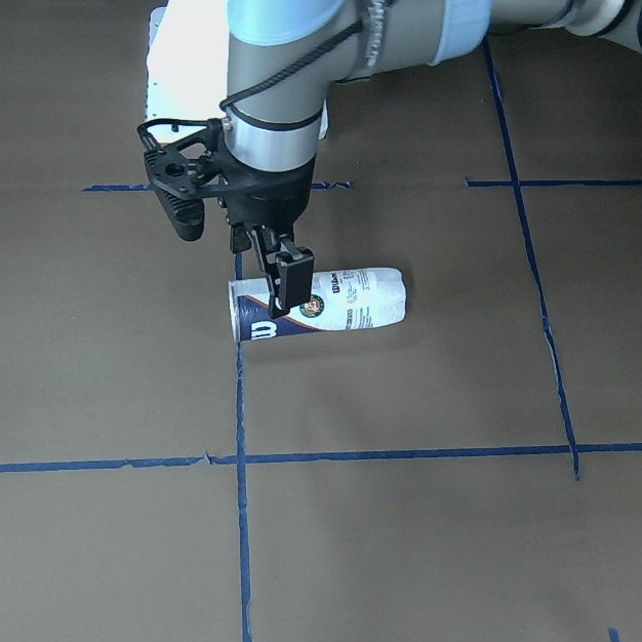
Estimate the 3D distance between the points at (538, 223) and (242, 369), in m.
0.474
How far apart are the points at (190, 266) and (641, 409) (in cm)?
60.3
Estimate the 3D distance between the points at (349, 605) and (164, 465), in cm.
26.2
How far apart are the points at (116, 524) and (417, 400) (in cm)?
38.7
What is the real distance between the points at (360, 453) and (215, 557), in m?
0.206
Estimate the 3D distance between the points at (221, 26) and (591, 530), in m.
0.783
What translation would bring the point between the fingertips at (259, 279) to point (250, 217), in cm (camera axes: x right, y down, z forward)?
-0.2, -3.5, -12.5
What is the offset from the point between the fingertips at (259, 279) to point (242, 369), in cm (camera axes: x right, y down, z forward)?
-2.8, 9.1, 15.7
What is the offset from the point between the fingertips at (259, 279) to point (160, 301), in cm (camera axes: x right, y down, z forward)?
-13.7, 0.2, 19.3
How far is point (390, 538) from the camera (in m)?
0.806
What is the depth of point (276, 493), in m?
0.815
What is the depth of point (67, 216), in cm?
96.3
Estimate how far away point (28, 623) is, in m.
0.752
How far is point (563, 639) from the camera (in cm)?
76.3
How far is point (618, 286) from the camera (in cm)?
95.8
